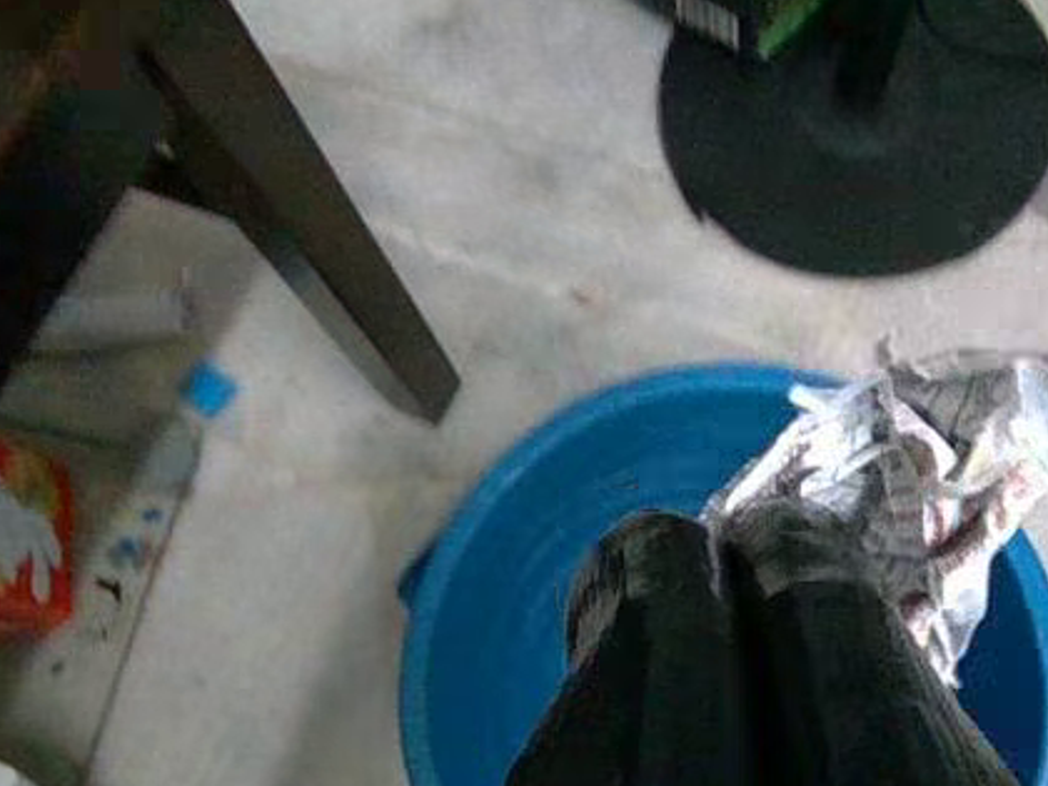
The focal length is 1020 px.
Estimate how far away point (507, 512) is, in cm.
43.3
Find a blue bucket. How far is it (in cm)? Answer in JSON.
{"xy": [497, 550], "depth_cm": 44.3}
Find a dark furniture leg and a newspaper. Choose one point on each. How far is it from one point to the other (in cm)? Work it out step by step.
Dark furniture leg: pixel (248, 153), depth ≈ 37.1 cm
Newspaper: pixel (941, 450), depth ≈ 11.5 cm
Offset in the image plane ≈ 21.1 cm
Depth offset = 37.1 − 11.5 = 25.6 cm
Total distance = √(offset in the image plane² + depth offset²) = √(21.1² + 25.6²) = 33.2 cm
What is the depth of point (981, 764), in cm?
6.4
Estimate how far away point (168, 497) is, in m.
0.676
